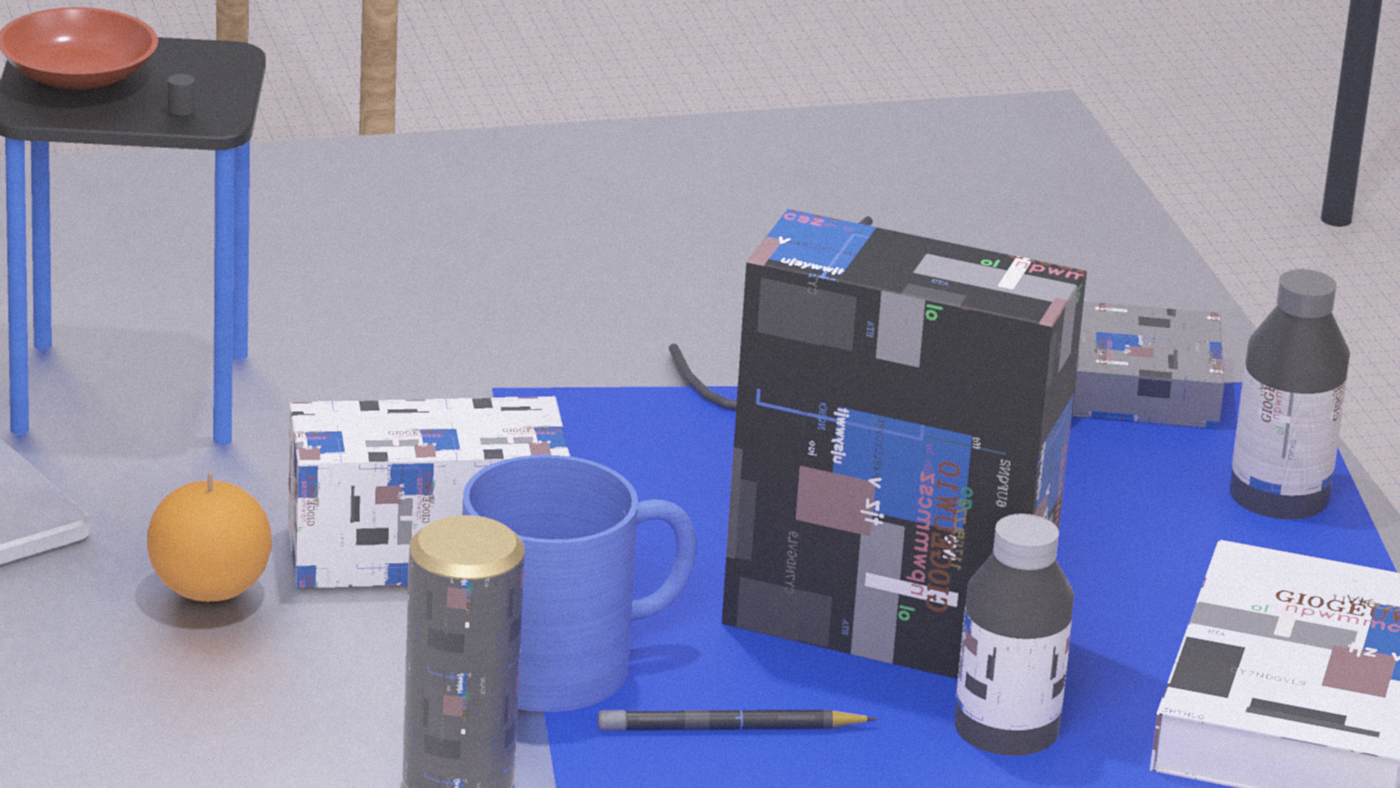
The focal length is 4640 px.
From where the picture was taken, the cap at (181, 94) is about 2.4 m away.
The depth of the point at (860, 78) is 4.3 m.
From where the picture was taken, the point at (1198, 628) is about 2.3 m away.
Straight-line distance, the point at (1198, 628) to the bowl at (77, 46): 0.7 m.
In this image, the depth of the point at (522, 572) is roughly 2.1 m.
In the comparison between the point at (1239, 288) and the point at (511, 574), the closer to the camera is the point at (511, 574).
